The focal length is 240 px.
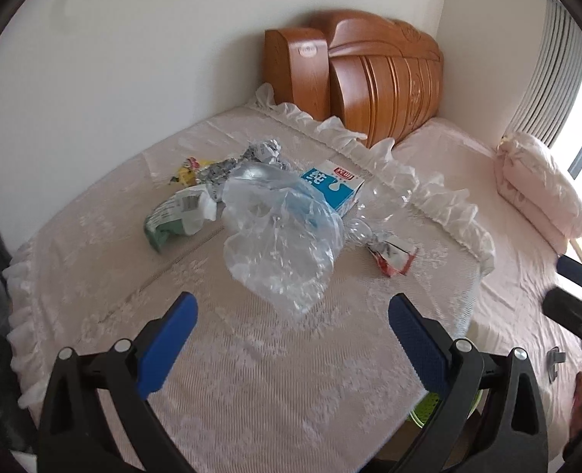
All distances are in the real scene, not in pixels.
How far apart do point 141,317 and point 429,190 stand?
44.1 cm

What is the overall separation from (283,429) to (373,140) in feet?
2.707

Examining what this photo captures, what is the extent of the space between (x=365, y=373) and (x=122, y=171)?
50.0 centimetres

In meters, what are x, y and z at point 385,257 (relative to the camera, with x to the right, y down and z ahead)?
(0.102, 0.023, 0.241)

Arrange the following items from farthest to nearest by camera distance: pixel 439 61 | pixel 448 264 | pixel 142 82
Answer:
pixel 439 61 → pixel 142 82 → pixel 448 264

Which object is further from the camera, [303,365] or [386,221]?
[386,221]

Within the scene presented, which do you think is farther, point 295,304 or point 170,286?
point 170,286

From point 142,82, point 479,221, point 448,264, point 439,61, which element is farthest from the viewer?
point 439,61

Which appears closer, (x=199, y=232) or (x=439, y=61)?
(x=199, y=232)

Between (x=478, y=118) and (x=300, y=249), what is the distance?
1.838 meters

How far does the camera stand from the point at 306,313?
229 millimetres

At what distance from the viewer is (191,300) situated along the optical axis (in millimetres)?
103

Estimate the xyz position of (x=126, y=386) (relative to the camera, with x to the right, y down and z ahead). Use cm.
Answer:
(-4.8, 4.4, 4.6)

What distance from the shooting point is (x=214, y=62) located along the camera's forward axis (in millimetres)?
380

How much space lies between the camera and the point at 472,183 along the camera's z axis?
888mm

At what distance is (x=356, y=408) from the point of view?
6.75 inches

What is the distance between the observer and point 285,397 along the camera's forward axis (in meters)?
0.179

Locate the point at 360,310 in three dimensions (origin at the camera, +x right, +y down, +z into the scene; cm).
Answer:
(7.3, 7.7, 23.1)

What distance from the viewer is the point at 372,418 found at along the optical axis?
16.4cm

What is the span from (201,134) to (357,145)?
0.308 metres

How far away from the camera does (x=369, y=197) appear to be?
32.6cm

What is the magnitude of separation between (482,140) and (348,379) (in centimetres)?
189.1

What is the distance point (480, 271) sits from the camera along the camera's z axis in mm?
267
